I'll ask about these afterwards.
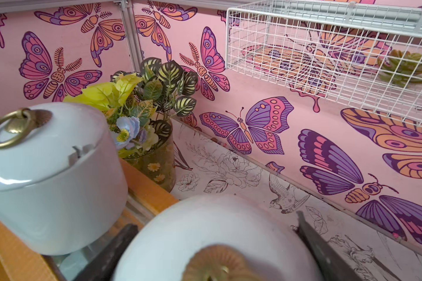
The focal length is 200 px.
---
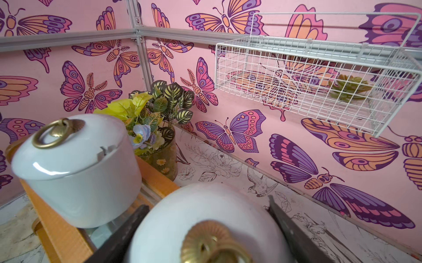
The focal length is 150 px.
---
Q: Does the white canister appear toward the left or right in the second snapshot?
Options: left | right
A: left
